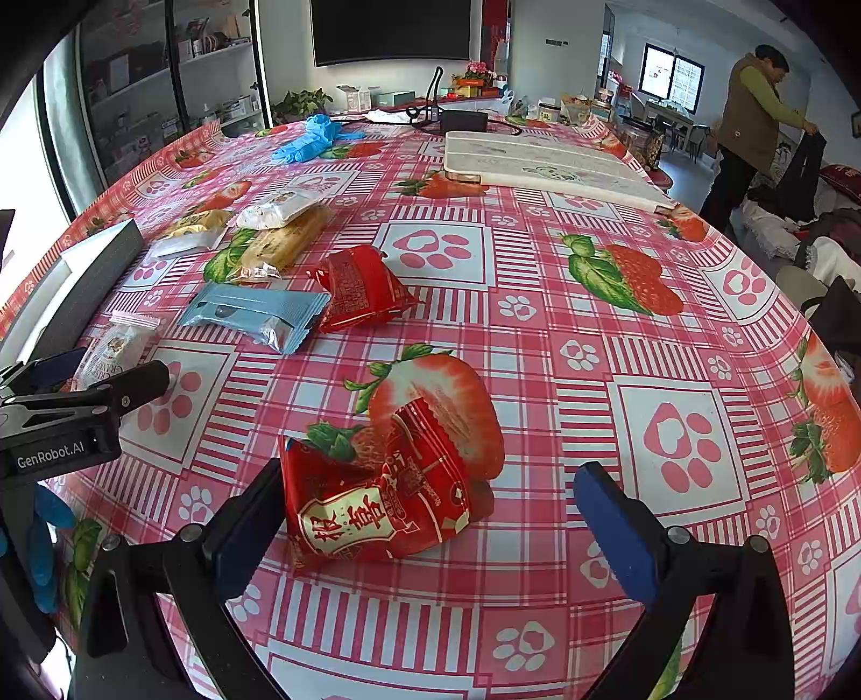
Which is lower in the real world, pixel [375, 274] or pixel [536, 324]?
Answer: Pixel [536, 324].
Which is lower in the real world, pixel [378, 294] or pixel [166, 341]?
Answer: Pixel [166, 341].
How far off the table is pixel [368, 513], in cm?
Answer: ~3 centimeters.
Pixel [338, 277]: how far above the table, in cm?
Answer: ~3 centimeters.
